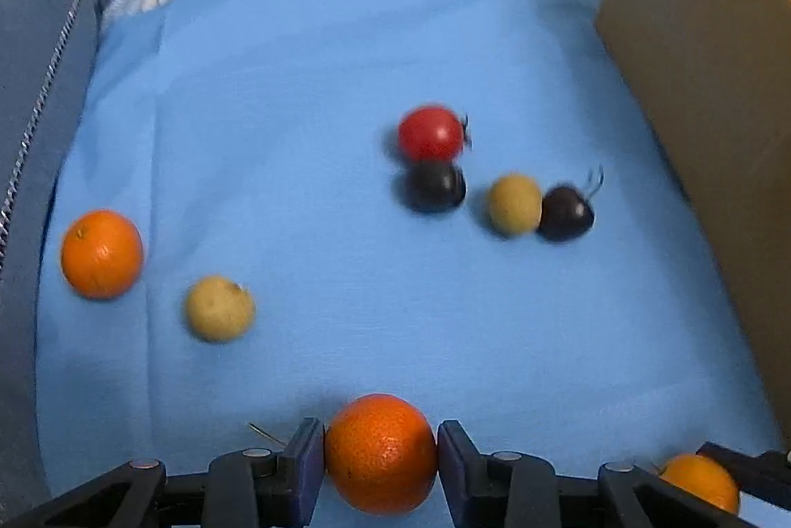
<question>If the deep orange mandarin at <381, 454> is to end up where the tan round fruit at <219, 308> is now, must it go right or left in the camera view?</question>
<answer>Left.</answer>
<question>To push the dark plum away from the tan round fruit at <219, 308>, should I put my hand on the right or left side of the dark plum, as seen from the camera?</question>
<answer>Left.</answer>
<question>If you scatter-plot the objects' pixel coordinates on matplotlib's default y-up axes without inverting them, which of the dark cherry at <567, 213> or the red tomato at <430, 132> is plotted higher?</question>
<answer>The dark cherry.</answer>
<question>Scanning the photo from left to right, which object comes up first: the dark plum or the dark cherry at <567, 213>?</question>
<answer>The dark plum.</answer>
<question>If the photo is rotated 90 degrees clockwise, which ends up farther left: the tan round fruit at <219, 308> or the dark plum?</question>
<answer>The tan round fruit.</answer>
